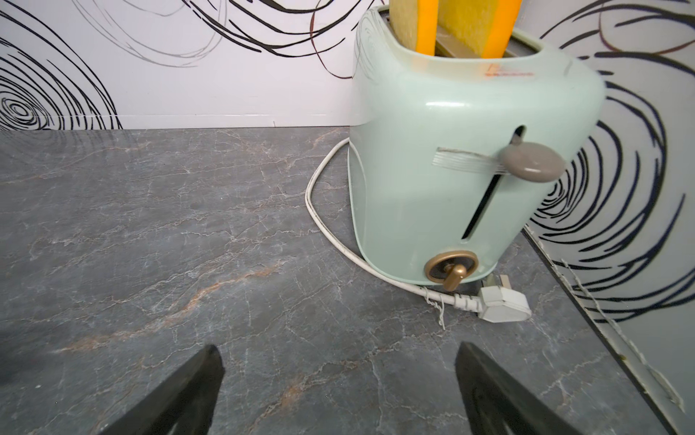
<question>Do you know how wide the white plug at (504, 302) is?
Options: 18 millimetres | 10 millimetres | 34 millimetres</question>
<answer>34 millimetres</answer>
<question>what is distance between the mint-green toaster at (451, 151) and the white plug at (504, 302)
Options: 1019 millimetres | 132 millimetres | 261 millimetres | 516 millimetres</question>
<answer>132 millimetres</answer>
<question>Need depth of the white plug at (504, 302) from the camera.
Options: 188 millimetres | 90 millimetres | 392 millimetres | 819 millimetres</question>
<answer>188 millimetres</answer>
